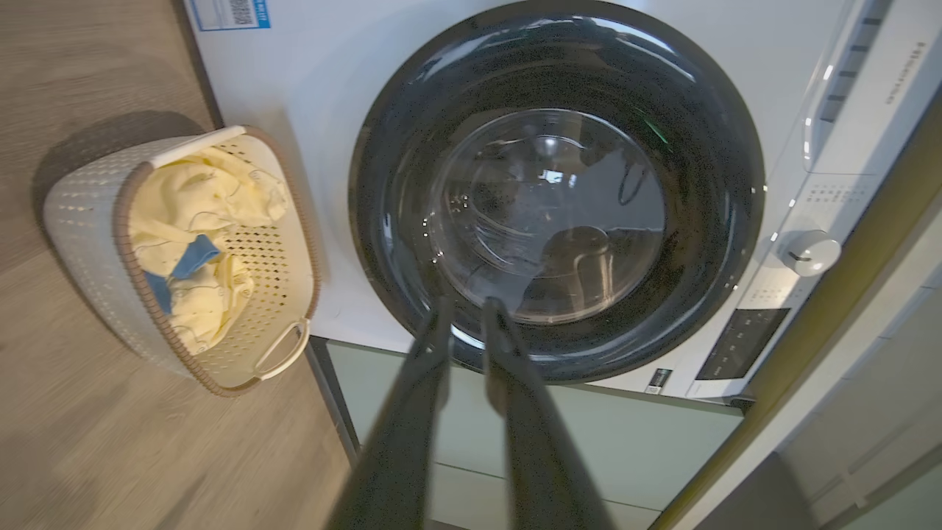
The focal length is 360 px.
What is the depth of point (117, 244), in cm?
28.4
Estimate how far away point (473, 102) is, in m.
0.392
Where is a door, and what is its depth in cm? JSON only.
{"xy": [559, 191], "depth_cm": 45.6}
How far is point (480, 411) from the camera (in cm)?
72.8
